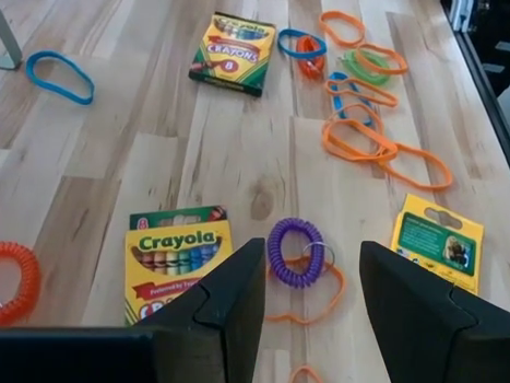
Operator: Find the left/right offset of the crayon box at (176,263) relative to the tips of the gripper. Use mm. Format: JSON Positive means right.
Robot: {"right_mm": -81}
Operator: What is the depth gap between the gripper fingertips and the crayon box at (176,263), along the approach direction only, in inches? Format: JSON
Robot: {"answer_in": 4}
